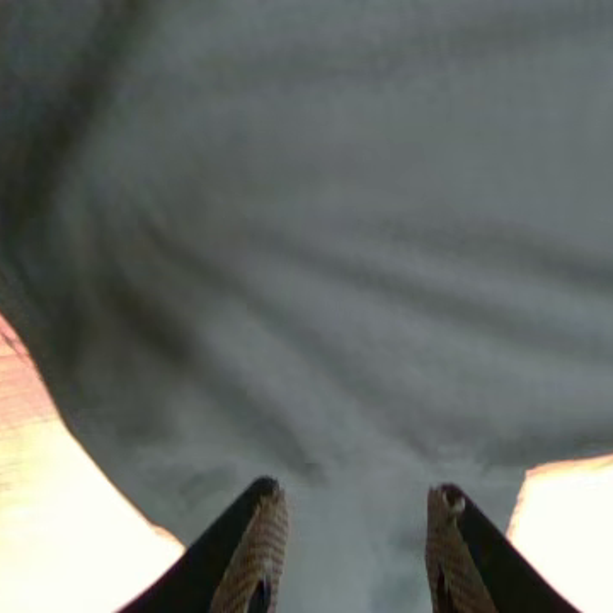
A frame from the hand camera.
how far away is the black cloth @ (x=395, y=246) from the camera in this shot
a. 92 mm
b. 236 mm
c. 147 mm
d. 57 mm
b. 236 mm
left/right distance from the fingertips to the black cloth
17 mm to the right
